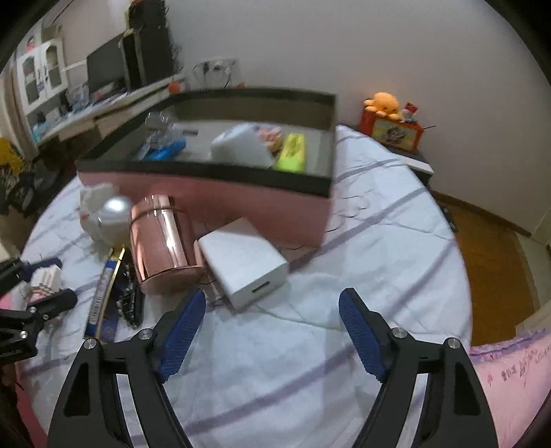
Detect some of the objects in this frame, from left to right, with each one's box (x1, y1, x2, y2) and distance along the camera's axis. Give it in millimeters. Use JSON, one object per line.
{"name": "pink storage box", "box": [76, 89, 335, 246], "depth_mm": 128}
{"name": "silver ball", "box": [100, 195, 133, 220], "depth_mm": 131}
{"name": "rose gold metallic cup", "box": [130, 195, 205, 295], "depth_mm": 105}
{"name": "blue plastic object", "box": [145, 140, 187, 161], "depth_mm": 218}
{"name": "blue plastic object", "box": [157, 290, 206, 383], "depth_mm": 72}
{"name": "white rectangular box", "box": [199, 218, 289, 310], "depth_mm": 117}
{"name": "blue plastic object", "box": [339, 291, 386, 382], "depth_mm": 72}
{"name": "red box", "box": [359, 109, 424, 153], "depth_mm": 852}
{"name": "orange plush toy", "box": [364, 92, 402, 121], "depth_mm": 770}

